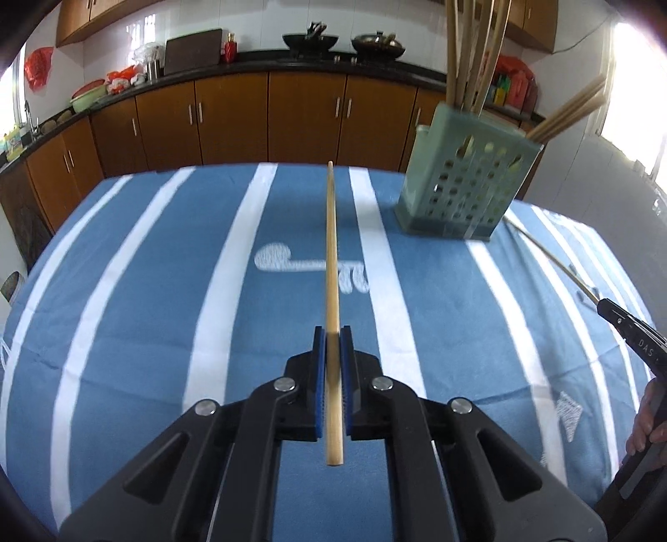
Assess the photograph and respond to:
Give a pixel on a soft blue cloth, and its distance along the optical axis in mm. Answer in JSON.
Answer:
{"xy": [166, 333], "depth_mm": 162}

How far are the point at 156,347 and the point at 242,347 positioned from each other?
0.229 ft

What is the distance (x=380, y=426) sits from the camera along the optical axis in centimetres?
6.4

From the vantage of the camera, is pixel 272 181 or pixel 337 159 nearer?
pixel 272 181

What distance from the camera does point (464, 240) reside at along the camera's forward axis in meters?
0.28

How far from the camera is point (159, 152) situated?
3.661ft

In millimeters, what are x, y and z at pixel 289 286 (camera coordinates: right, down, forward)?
(-36, 11, 208)

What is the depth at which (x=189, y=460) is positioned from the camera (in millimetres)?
43

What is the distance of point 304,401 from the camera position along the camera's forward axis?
0.07 metres

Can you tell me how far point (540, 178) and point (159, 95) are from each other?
258.5 cm

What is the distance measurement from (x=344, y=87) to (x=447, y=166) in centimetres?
116.7

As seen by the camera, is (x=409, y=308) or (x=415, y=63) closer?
(x=409, y=308)

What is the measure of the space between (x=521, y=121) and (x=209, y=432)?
199.4 centimetres

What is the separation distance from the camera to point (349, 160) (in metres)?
1.36

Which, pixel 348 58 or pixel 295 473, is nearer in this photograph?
pixel 295 473

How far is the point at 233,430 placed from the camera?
0.208ft

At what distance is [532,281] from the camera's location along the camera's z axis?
0.816 ft

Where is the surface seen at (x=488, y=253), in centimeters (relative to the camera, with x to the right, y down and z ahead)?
(19.1, -2.3, 27.2)
